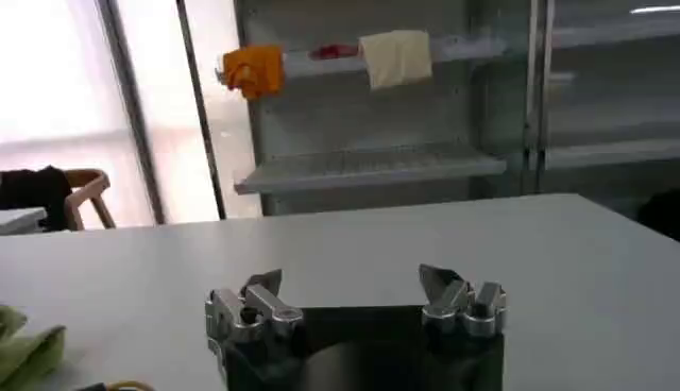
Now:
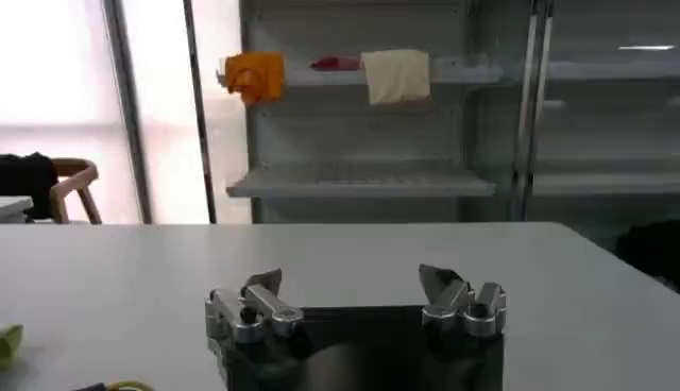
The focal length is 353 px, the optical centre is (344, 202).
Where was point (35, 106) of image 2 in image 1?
[44, 119]
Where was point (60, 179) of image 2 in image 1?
[73, 189]
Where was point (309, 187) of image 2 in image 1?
[316, 178]
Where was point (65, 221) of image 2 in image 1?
[80, 228]
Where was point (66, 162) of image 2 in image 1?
[78, 172]
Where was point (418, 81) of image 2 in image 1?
[419, 61]
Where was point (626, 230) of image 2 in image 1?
[647, 197]
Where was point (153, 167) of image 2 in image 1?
[162, 170]
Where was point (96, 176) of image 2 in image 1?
[107, 185]
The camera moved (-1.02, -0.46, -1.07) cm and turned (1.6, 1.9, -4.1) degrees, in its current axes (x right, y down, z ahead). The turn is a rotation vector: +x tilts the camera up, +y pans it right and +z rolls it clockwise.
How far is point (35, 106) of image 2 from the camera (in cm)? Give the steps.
Same point in image 1: (44, 119)
Lens distortion: small
Without the rotation = (44, 119) rotated by (-1.6, -1.9, 4.1) degrees = (32, 105)
Disparity in x = 32 - 35 = -3 px, too small to triangulate
Depth: about 181.7 cm
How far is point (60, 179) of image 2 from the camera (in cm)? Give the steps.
Same point in image 1: (73, 189)
Lens distortion: small
Without the rotation = (73, 189) rotated by (-1.6, -1.9, 4.1) degrees = (56, 178)
Disparity in x = 56 - 60 = -4 px, too small to triangulate
Depth: about 176.3 cm
